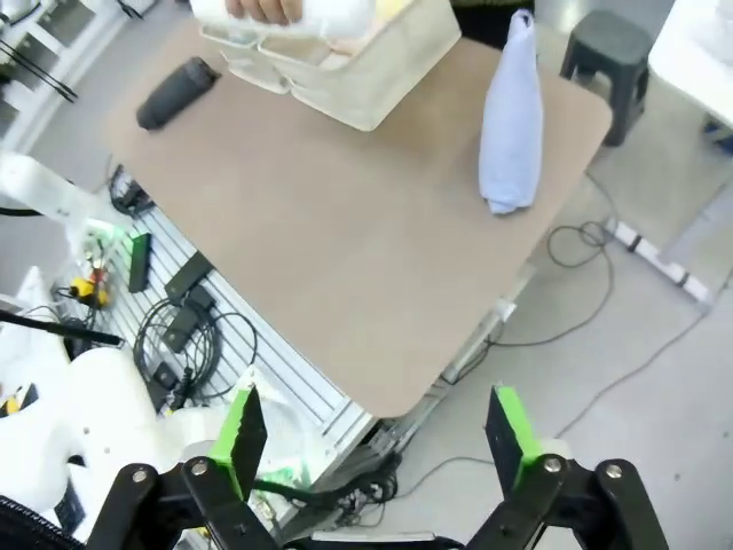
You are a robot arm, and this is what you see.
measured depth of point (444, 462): 51.8 inches
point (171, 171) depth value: 31.2 inches
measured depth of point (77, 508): 28.2 inches
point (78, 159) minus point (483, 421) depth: 50.1 inches
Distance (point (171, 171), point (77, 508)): 32.5 inches
